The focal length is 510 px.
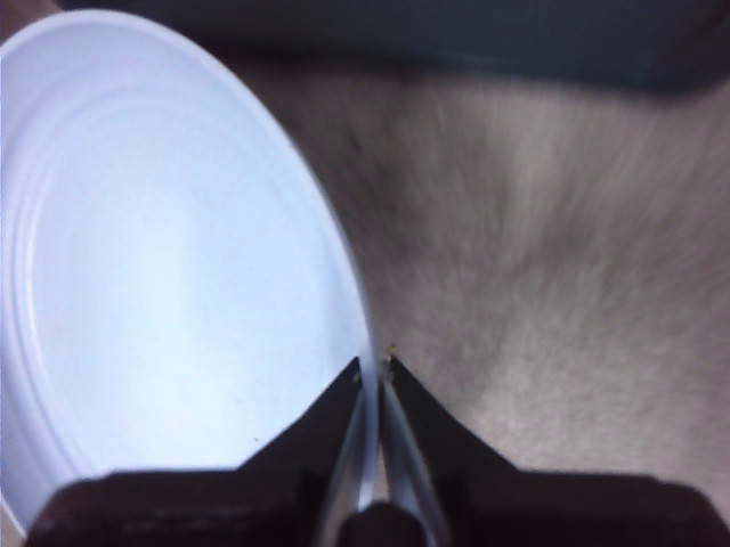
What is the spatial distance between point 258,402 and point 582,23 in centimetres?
15.4

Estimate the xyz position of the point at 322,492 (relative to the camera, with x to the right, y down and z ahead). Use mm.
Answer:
(-7, 31, 73)

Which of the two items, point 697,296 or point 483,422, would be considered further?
point 483,422

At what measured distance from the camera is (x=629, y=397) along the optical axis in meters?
0.163

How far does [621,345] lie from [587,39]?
0.095 metres

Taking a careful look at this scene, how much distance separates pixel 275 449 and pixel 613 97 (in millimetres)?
144

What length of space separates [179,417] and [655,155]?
17.8cm

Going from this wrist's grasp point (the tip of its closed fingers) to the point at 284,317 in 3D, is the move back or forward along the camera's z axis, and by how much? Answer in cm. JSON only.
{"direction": "forward", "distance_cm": 3.0}

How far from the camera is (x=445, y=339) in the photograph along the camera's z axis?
18.1cm

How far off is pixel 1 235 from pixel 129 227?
61 mm

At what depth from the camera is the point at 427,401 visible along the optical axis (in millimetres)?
104

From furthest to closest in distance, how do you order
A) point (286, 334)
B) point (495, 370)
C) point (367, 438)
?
point (495, 370), point (286, 334), point (367, 438)

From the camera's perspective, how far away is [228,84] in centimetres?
13.1

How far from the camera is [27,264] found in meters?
0.197

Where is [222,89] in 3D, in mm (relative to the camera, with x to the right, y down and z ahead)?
(-40, -48, 136)

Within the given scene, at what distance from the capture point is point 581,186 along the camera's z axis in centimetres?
16.5

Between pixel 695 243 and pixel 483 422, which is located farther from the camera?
pixel 483 422

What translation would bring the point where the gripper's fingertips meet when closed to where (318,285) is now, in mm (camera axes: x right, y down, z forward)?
(-16, -26, 21)

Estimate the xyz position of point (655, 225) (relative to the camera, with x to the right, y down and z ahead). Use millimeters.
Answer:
(86, -14, 159)

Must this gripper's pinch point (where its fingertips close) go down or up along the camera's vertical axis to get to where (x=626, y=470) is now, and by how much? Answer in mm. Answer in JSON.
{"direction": "down", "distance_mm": 33}

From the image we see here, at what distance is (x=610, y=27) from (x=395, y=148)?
75mm

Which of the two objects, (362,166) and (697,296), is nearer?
(697,296)

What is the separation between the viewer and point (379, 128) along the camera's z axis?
185 mm

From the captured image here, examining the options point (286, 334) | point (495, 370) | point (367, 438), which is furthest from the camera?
point (495, 370)

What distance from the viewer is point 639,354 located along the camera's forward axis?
162mm

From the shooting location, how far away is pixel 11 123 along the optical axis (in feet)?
0.566

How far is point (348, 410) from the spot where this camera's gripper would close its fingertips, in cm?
2.5
